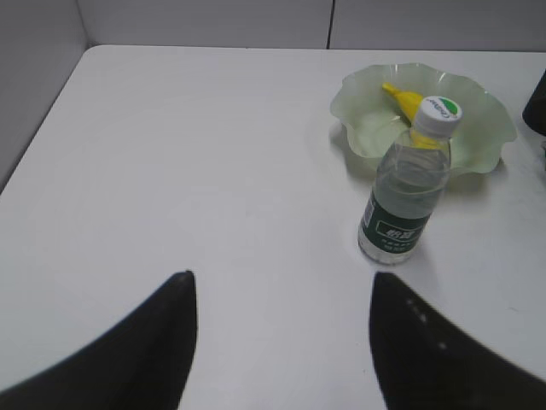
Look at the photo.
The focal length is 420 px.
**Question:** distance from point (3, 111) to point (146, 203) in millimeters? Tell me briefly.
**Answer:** Around 194 millimeters, point to point.

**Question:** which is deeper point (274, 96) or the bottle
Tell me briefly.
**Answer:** The more distant is point (274, 96).

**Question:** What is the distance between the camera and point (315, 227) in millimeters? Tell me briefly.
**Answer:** Its depth is about 442 millimeters.

